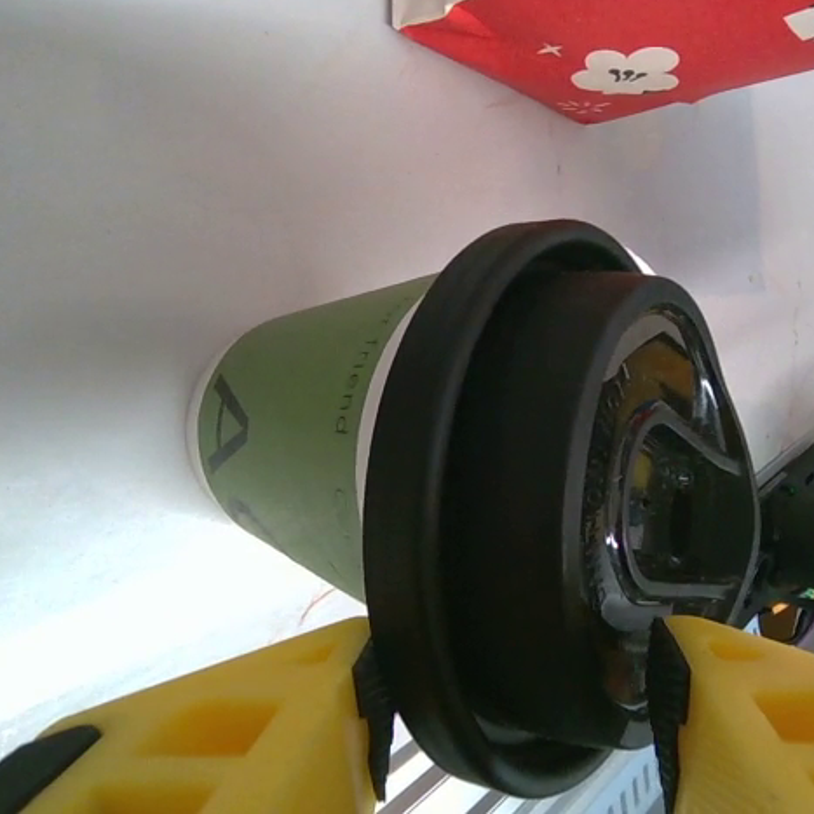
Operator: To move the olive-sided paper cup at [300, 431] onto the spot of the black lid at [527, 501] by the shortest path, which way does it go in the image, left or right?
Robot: right
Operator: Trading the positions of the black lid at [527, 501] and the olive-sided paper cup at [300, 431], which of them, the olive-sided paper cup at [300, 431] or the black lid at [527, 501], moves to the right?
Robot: the olive-sided paper cup
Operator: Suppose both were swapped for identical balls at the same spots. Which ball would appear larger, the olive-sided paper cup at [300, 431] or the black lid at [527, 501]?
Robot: the black lid
